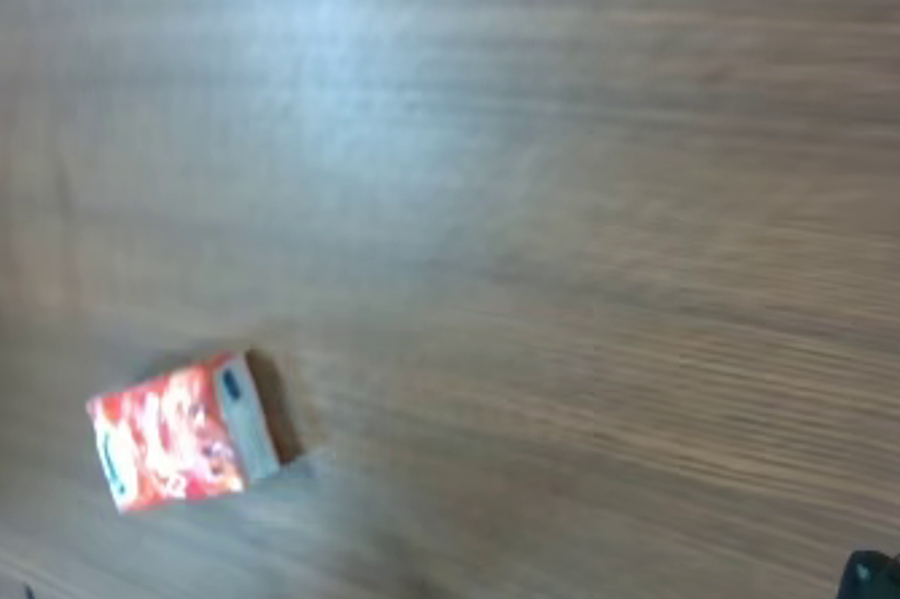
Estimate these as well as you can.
Along the gripper's pointing direction, would the red packet located at [181, 425] lie beyond a 40 cm advance? Return a boolean.
false
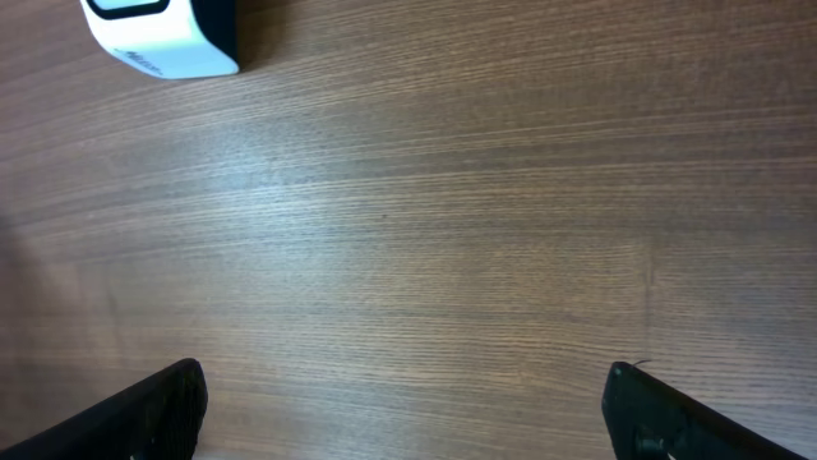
Along the gripper's pointing direction, would the white scanner located at [169, 36] lie beyond a 9 cm advance? Return a boolean.
true
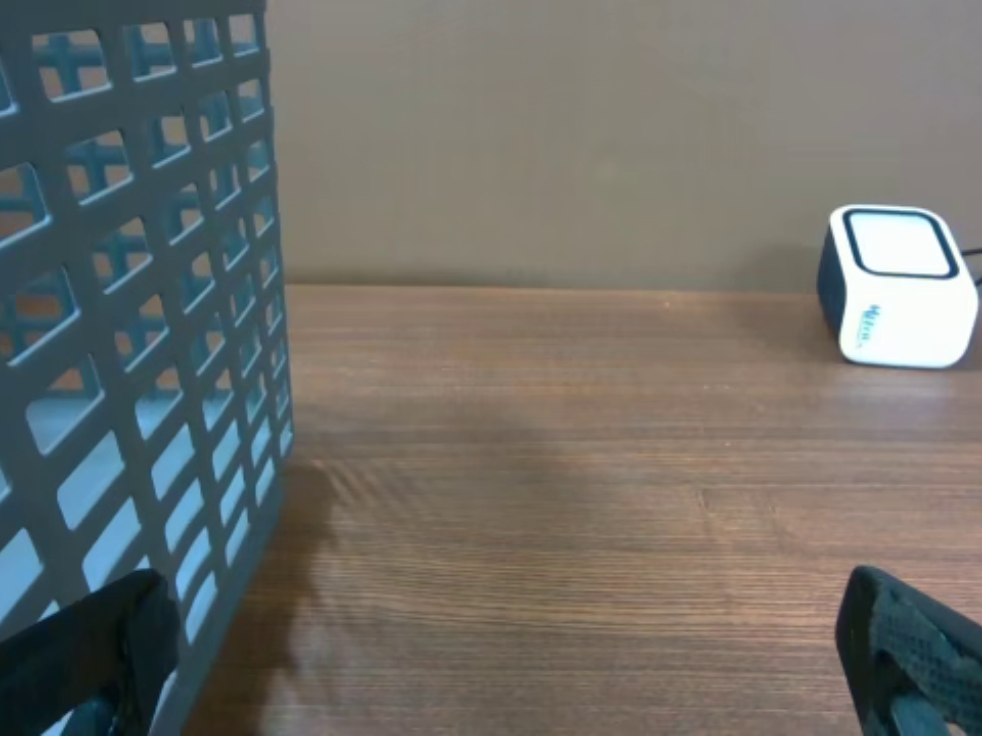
Along the gripper's pointing direction, would the basket located at [136, 185] lie beyond a 7 cm advance? Return a boolean.
true
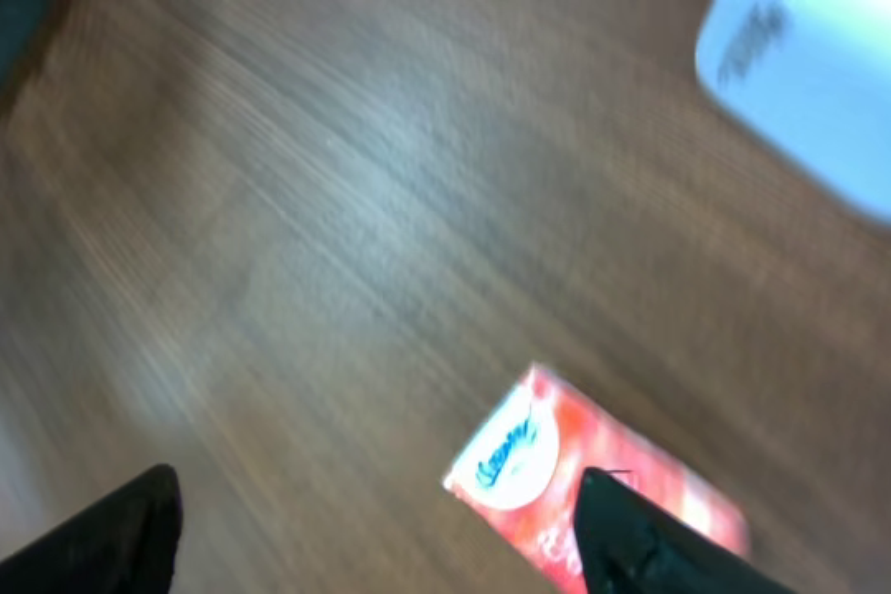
Along the gripper's pointing direction, would the red packet located at [550, 434] lie beyond a 5.3 cm advance? Return a boolean.
true
